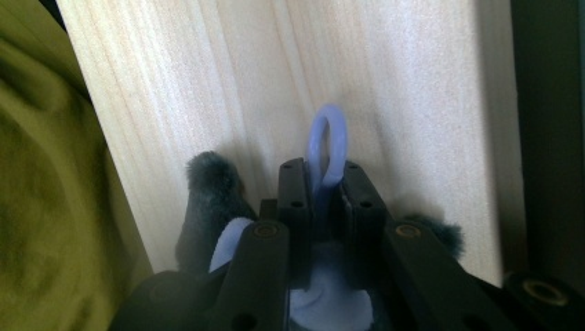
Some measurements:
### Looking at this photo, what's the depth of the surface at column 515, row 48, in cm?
8.7 cm

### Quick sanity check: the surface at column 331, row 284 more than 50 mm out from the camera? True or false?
true

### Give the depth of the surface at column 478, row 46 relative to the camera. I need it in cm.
9.0 cm

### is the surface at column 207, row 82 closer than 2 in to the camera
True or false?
false

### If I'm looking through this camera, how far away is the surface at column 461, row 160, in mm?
98 mm

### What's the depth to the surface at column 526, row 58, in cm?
8.6 cm

